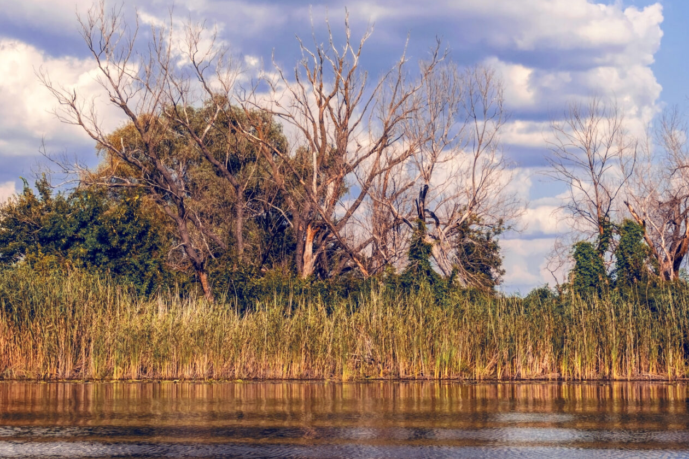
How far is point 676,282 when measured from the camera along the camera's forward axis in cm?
2722

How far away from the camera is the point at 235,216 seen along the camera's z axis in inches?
1858

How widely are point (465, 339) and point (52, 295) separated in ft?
31.8

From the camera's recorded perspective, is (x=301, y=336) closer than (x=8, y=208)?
Yes

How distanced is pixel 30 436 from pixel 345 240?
30157mm

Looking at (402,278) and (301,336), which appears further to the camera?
(402,278)

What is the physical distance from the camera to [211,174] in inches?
1902

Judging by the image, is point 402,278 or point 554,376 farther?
point 402,278

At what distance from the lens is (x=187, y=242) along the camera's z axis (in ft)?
134

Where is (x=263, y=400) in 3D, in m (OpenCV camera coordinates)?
(-1.44, 3.01, 18.28)

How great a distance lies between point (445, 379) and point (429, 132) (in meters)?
18.9

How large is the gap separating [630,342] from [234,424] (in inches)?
458

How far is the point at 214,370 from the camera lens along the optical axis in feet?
77.3

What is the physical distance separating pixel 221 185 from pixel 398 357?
25.8m

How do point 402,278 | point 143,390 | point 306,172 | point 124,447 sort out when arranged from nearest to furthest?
1. point 124,447
2. point 143,390
3. point 402,278
4. point 306,172

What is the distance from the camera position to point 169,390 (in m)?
21.0

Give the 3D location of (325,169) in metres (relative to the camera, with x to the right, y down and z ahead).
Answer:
(-0.78, -2.48, 41.83)

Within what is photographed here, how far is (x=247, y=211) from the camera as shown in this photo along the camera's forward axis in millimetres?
47150

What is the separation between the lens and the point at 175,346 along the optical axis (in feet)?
77.2

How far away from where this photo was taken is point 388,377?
23.8m

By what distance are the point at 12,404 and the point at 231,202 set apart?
3030cm

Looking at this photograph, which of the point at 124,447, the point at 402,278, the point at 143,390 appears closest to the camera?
the point at 124,447

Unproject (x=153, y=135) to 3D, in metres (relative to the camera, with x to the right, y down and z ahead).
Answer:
(-8.89, -4.41, 47.21)
